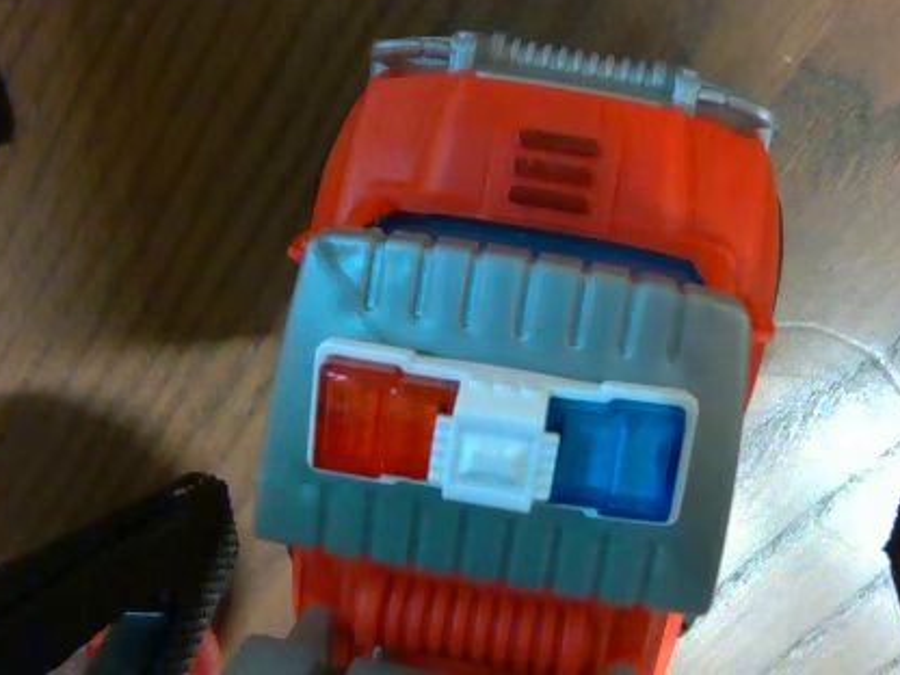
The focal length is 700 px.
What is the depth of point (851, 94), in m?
0.114
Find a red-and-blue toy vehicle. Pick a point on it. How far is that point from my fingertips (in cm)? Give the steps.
Where the fingertips would meet: at (554, 540), depth ≈ 9.5 cm
Red-and-blue toy vehicle: at (531, 314), depth ≈ 6.7 cm
Ahead = object depth − fingertip depth = 6.7 − 9.5 = -2.8 cm
Right of the fingertips ≈ -0.2 cm
Down from the fingertips ≈ -3.2 cm
Total distance = √(ahead² + right² + down²) = √((-2.8)² + (-0.2)² + (-3.2)²) = 4.3 cm
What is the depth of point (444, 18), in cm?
11.4
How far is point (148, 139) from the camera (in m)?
0.121
